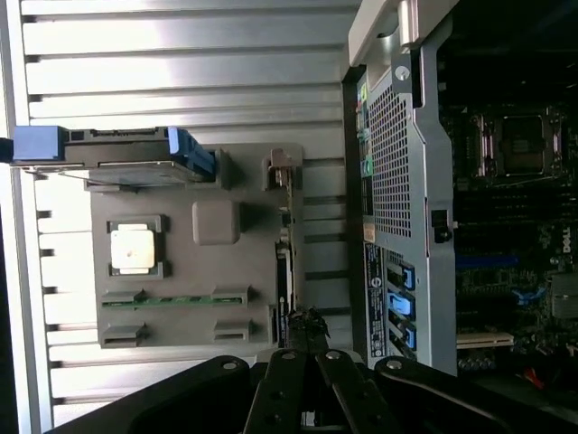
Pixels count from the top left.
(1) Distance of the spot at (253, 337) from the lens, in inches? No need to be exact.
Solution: 14
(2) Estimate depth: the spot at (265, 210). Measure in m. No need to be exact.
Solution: 0.37
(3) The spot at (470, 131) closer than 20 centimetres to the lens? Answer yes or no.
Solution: no
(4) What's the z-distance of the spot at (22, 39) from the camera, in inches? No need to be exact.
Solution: 14
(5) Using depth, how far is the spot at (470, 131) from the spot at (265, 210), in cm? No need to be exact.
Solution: 22
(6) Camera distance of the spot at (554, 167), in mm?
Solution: 359
